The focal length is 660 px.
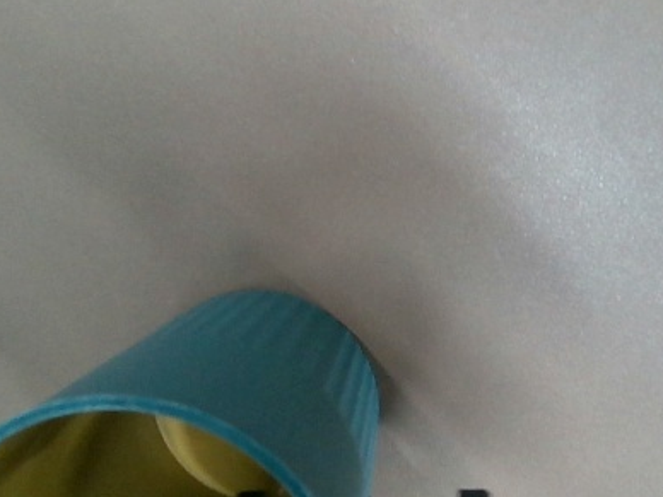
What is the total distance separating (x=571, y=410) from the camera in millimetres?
197

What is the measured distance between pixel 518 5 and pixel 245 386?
0.13m

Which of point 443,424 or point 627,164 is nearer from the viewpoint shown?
point 627,164

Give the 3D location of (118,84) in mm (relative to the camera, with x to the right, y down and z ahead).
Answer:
(-61, -48, 204)

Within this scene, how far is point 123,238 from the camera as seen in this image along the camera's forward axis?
0.21 metres

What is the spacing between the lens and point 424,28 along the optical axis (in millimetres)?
187

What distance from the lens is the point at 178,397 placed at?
125 mm

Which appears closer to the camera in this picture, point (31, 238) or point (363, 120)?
point (363, 120)

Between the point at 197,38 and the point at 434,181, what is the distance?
8.0 cm

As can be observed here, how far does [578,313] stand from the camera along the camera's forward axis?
0.19m

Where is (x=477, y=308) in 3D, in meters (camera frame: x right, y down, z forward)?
(0.044, 0.018, 0.197)

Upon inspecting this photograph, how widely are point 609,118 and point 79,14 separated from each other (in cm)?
15.5

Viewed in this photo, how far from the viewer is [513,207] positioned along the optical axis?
0.19 metres

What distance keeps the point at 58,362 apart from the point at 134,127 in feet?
0.26

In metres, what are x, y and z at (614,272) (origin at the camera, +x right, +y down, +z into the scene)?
(0.084, 0.007, 0.189)

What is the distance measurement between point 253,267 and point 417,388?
0.207ft

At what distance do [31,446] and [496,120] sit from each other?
5.75 inches

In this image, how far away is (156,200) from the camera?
20.7 centimetres

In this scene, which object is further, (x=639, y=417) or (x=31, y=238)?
(x=31, y=238)

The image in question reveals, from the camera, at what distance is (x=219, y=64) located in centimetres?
19.8

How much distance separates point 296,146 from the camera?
0.20 m
